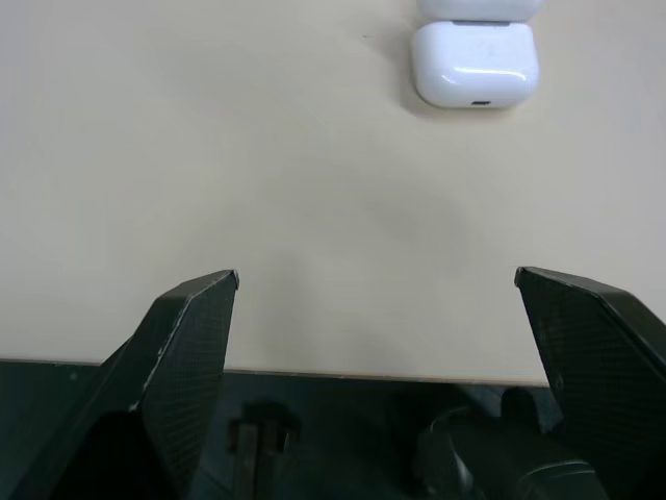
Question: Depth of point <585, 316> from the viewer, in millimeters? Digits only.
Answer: 73

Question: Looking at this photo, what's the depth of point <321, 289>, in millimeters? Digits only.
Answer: 149

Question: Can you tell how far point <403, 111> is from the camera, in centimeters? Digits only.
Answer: 17.1

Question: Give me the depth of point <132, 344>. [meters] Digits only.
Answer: 0.063

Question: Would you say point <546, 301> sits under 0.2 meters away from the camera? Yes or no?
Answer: yes

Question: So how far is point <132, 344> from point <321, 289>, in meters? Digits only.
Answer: 0.090

